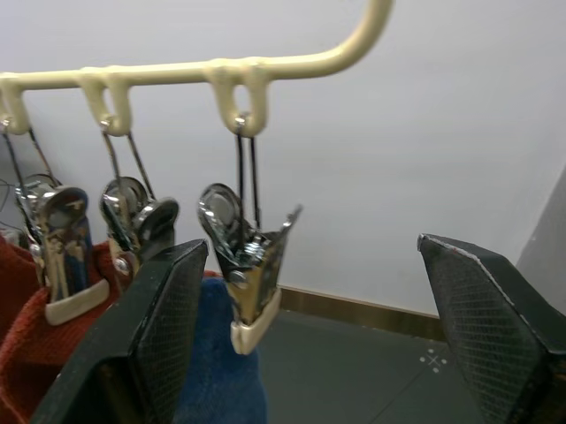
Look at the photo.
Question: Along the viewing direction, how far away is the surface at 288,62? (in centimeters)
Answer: 14.4 cm.

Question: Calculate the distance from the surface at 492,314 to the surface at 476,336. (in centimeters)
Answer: That's roughly 0.8 cm.

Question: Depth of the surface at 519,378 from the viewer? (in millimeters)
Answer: That's 64 mm.

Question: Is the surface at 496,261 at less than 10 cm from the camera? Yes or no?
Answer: yes

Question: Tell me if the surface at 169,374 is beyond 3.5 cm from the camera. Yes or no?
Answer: yes

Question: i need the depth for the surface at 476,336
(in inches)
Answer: Its depth is about 3.0 in.

